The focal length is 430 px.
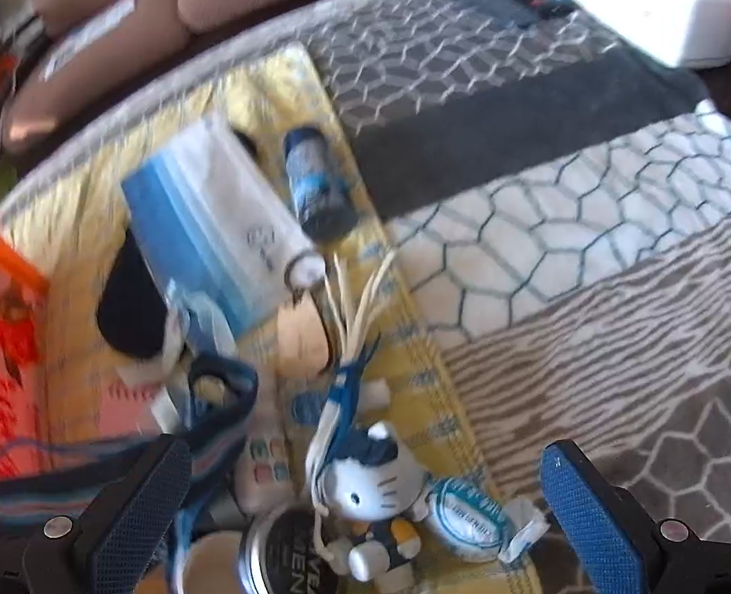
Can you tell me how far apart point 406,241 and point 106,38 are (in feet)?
3.259

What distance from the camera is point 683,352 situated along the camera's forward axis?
7.20 inches

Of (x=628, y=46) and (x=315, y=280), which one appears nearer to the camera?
(x=315, y=280)

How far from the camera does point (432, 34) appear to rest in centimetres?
35.7

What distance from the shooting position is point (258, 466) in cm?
18.9

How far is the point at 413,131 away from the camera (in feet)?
0.982

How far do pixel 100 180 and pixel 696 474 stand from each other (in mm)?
560

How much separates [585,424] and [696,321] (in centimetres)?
9.3

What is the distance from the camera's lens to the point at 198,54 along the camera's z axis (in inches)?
32.79

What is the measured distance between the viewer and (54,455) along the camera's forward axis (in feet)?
0.821

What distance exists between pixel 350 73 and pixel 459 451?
33.1 centimetres

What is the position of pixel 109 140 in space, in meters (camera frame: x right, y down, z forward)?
(-0.314, -0.196, 0.429)

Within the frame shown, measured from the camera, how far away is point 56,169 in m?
0.454

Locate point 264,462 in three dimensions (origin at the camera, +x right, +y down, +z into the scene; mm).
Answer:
(-49, 80, 191)

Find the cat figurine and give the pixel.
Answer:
(369,490)

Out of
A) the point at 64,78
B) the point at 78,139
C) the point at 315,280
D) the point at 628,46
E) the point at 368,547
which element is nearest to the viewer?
the point at 368,547

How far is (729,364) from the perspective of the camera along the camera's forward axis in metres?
0.170

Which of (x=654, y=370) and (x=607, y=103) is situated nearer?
(x=654, y=370)
